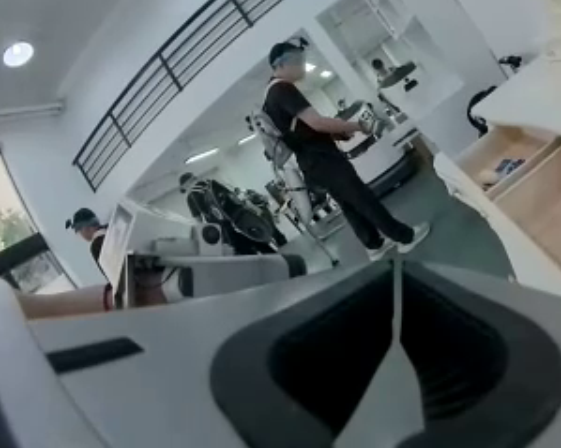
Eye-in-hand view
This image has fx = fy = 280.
For the point at <434, 130> and the point at <151, 246>, whose distance to the camera is larger?
the point at <434, 130>
How far from the camera would you say the point at <291, 2> is? Say it as you would aloud.
three hundred sixty centimetres
Which would the camera see as farther away: the point at <224, 268> or the point at <141, 105>?
the point at <141, 105>
Depth of the point at <188, 120> from the viewer? Say it as you would aloud.
five hundred fifteen centimetres
How far away from the viewer does the point at <453, 300> sit? Say it as you would aloud.
eight centimetres
